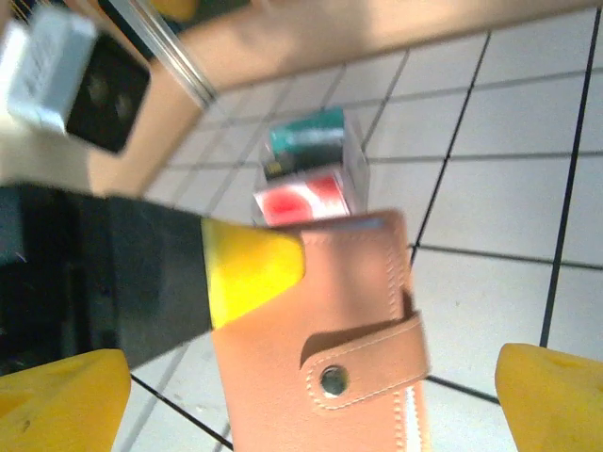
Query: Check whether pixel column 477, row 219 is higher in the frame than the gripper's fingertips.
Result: Yes.
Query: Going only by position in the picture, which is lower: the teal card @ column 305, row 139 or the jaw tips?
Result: In the picture, the jaw tips appear lower than the teal card @ column 305, row 139.
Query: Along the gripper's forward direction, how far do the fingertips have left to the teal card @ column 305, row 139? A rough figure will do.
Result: Measured along the approach axis, the fingertips are short of the teal card @ column 305, row 139 by 310 mm.
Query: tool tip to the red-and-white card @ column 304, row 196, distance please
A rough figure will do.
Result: The straight-line distance between the gripper tips and the red-and-white card @ column 304, row 196 is 265 mm.
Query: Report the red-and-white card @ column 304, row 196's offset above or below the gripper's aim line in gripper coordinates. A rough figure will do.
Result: For the arm to point straight at the red-and-white card @ column 304, row 196, its up/down shift in the gripper's frame is 55 mm down.
